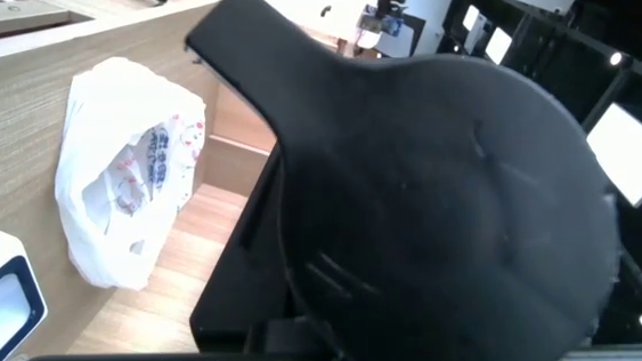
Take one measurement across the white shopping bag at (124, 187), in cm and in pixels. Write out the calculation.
Real size ~ 27.5 cm
Edge pixels: (109, 285), (144, 68)
Size in pixels = sqrt((144 - 109)**2 + (285 - 68)**2) = 220 px
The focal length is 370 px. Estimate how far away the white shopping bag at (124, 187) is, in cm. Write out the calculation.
Depth = focal length * real size / size in pixels = 370 * 27.5 / 220 = 46.2 cm
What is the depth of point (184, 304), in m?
0.694
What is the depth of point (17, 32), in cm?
43.5
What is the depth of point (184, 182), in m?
0.664
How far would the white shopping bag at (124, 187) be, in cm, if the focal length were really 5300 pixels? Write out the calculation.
Depth = focal length * real size / size in pixels = 5300 * 27.5 / 220 = 662.5 cm
